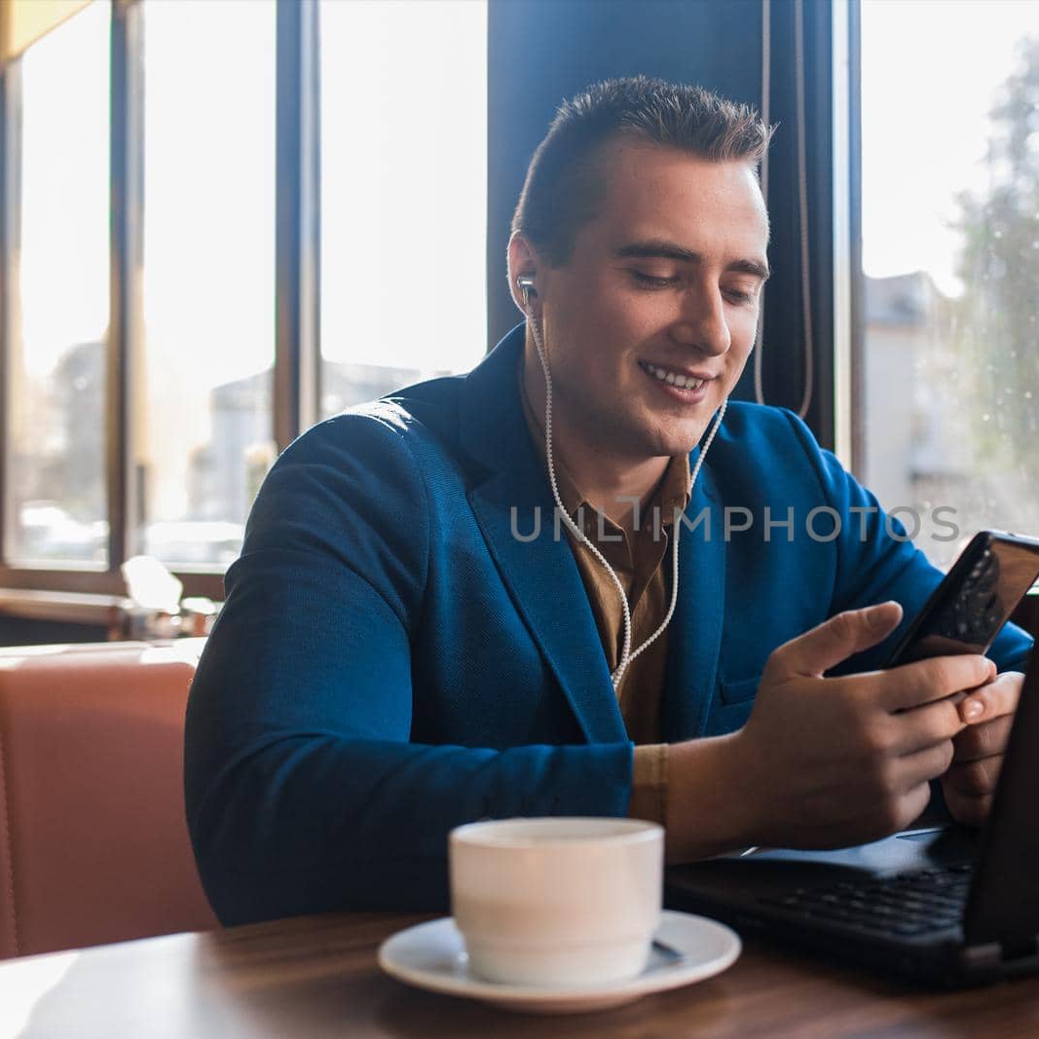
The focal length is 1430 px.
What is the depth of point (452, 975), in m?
0.656
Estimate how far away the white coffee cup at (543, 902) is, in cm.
62.5
